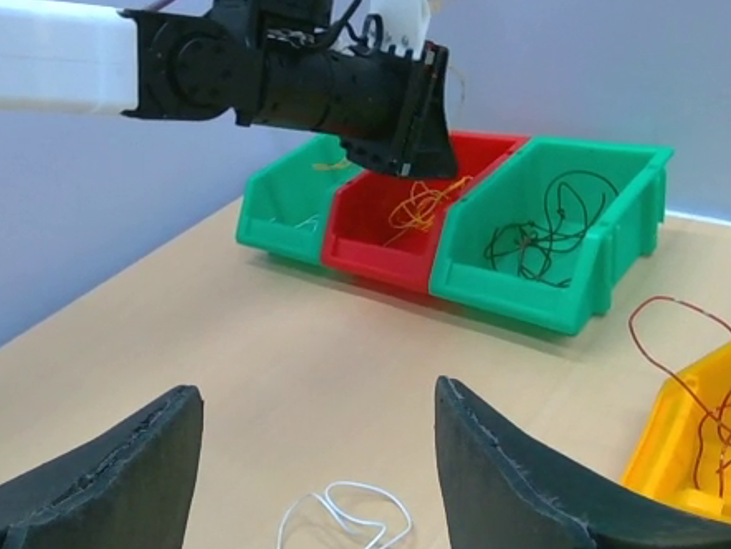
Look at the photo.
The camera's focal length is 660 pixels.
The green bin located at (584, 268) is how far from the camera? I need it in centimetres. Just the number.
44.1

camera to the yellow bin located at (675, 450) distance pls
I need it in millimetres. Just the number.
329

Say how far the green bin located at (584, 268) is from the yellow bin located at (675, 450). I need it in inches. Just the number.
5.7

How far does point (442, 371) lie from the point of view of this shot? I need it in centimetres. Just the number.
47.6

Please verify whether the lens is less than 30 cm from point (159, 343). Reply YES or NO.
NO.

